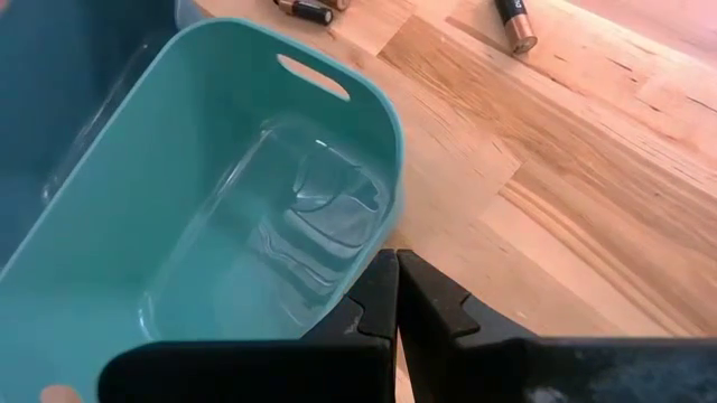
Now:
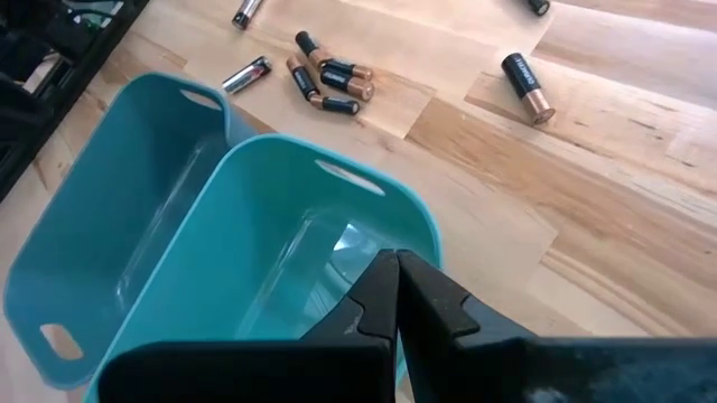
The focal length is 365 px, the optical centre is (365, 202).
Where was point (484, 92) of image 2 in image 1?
[468, 14]
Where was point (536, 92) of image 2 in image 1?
[521, 17]
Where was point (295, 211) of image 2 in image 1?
[251, 118]
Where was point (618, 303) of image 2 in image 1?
[566, 237]
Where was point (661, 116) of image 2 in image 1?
[639, 59]
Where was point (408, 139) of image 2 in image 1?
[381, 56]
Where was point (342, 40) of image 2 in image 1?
out of view
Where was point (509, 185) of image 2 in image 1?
[479, 113]
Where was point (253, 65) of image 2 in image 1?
out of view
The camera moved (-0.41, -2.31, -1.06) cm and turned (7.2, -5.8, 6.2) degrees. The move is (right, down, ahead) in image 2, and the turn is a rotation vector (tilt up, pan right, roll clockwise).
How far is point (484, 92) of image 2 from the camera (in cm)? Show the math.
Match in image 1: (468, 14)
Lens distortion: small
With the camera's turn undone = (468, 14) rotated by (-7.2, 5.8, -6.2) degrees = (484, 53)
Disparity in y = 53 - 92 = -39 px
Pixels from centre = 53 - 202 = -149 px
Depth = (focal length * move down - pixels from centre * move ahead) / disparity = (365 * (-2.31) - (-149) * (-1.06)) / (-39) = (-843.15 - 157.94) / (-39) = -1001.09 / (-39) = 25.7 cm
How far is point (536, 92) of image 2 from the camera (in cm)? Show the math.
Match in image 1: (521, 17)
Lens distortion: small
With the camera's turn undone = (521, 17) rotated by (-7.2, 5.8, -6.2) degrees = (538, 47)
Disparity in y = 47 - 92 = -45 px
Pixels from centre = 47 - 202 = -155 px
Depth = (focal length * move down - pixels from centre * move ahead) / disparity = (365 * (-2.31) - (-155) * (-1.06)) / (-45) = (-843.15 - 164.3) / (-45) = -1007.45 / (-45) = 22.4 cm
